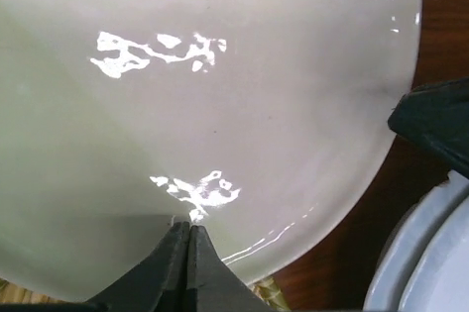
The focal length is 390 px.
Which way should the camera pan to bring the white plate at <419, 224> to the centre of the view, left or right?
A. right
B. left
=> A
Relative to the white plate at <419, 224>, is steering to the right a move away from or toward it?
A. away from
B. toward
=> B
